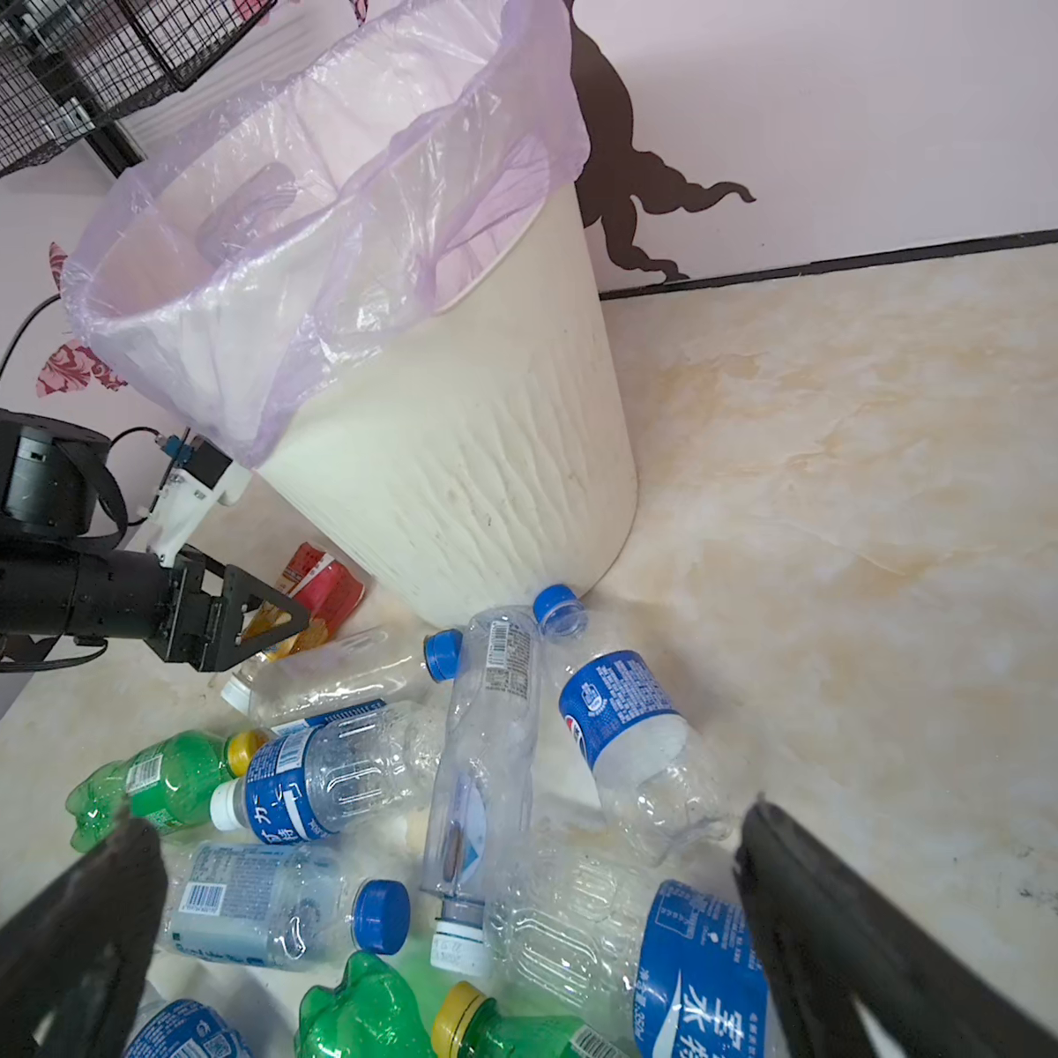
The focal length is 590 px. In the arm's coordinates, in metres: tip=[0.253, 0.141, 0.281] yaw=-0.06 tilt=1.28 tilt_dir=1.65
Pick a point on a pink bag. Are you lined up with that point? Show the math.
Pink bag: at (360, 183)
Where the gripper would land if lowered vertically: (672, 1008)
Error right in the picture ≈ -0.013 m
Error up in the picture ≈ 0.184 m
Picture right, in the arm's axes = (cos(yaw), sin(yaw)) = (cos(-0.06), sin(-0.06)) = (0.998, -0.060)
Picture up, in the arm's axes = (-sin(yaw), cos(yaw)) = (0.060, 0.998)
Move = error right × picture right + error up × picture up = -0.013 × (0.998, -0.060) + 0.184 × (0.060, 0.998) = (-0.002, 0.184) m
New position = tip + move = (0.253, 0.141) + (-0.002, 0.184) = (0.251, 0.325) m
Length of the move = √((-0.002)² + 0.184²) = 0.184 m
Lined up (within 0.02 m)? 0.184 ≥ 0.02, so no
